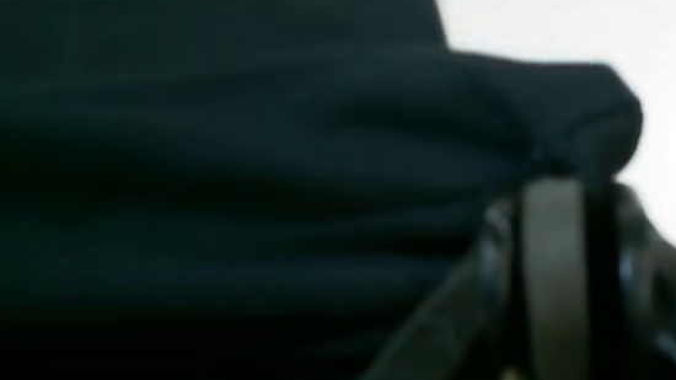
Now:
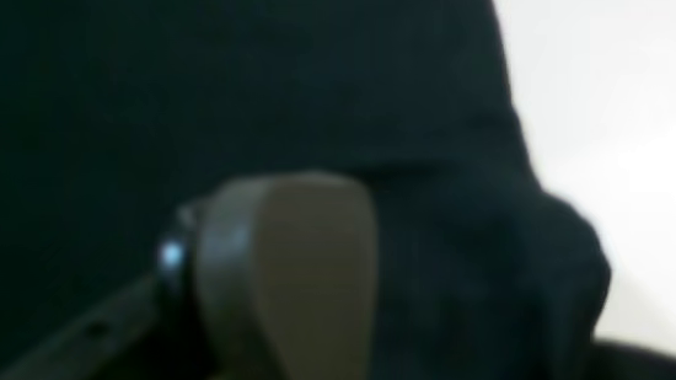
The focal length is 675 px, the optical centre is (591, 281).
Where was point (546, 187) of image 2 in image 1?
out of view
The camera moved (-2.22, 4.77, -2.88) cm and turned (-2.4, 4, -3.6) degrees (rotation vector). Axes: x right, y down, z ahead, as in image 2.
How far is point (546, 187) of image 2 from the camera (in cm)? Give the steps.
Same point in image 1: out of view, so can't triangulate
Depth by eye ≈ 20.4 cm
